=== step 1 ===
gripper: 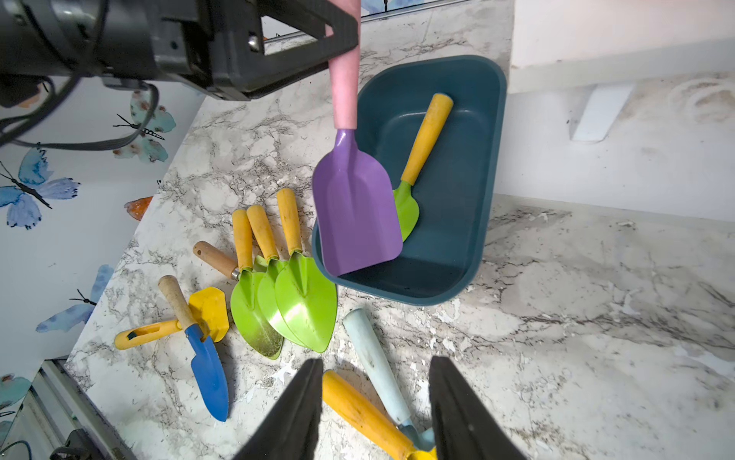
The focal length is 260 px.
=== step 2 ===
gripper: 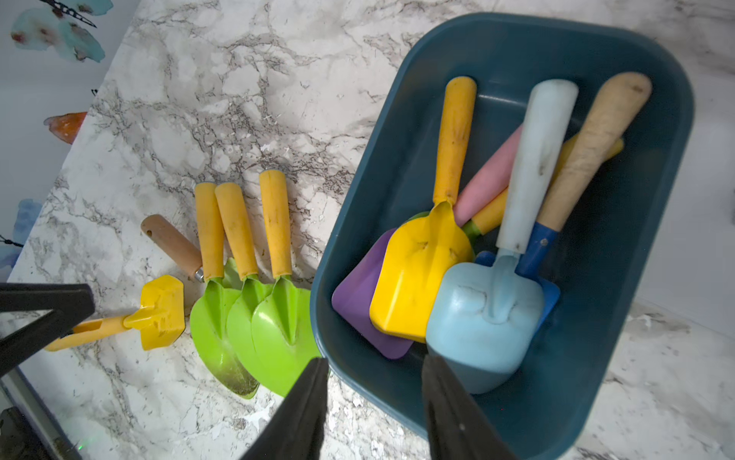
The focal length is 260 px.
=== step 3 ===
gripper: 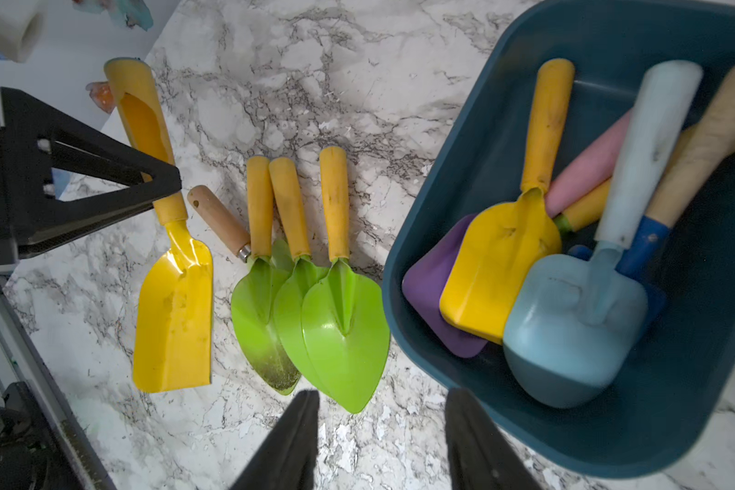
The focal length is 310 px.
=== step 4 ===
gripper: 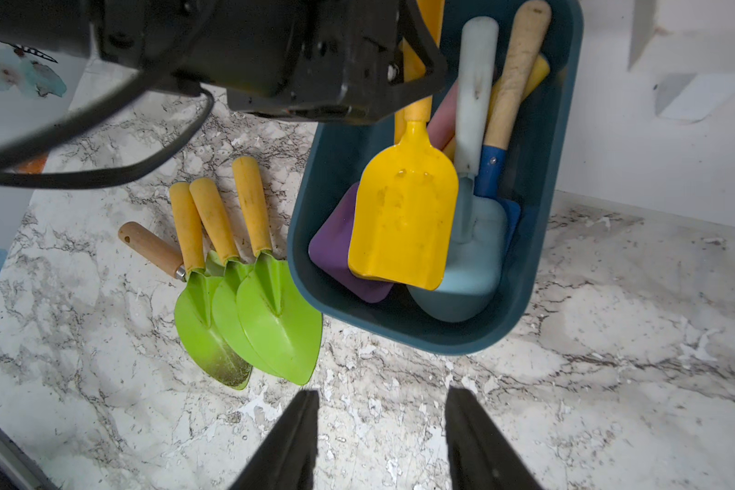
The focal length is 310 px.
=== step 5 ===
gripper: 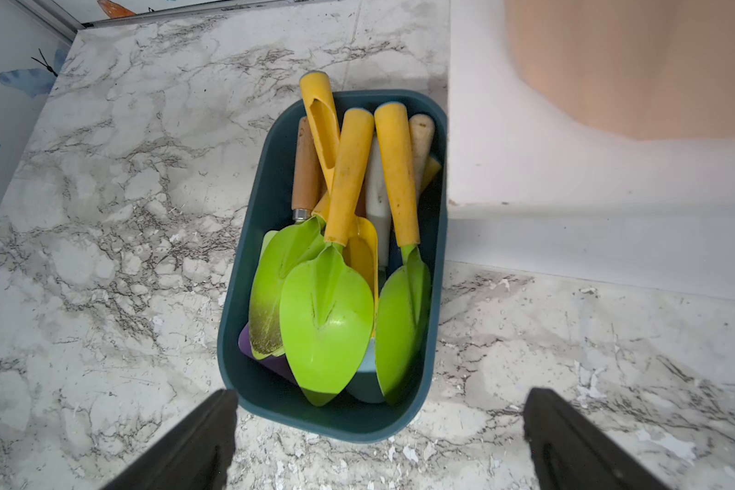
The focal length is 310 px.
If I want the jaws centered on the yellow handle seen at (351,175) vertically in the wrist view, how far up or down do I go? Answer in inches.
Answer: up 0.8 inches
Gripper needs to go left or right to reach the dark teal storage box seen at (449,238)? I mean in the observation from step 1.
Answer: right
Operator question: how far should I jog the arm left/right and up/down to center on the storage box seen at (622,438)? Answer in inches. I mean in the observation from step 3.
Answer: right 4.9 inches / down 2.7 inches
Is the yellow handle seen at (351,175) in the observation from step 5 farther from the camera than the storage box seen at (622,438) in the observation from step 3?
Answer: yes
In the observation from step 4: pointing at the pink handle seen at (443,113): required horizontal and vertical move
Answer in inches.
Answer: right 2.1 inches / up 2.3 inches
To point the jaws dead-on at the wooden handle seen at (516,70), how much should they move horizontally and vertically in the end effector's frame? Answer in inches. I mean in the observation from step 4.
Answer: right 3.7 inches / up 3.4 inches
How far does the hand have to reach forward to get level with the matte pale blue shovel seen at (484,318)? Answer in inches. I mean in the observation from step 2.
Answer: 2.6 inches
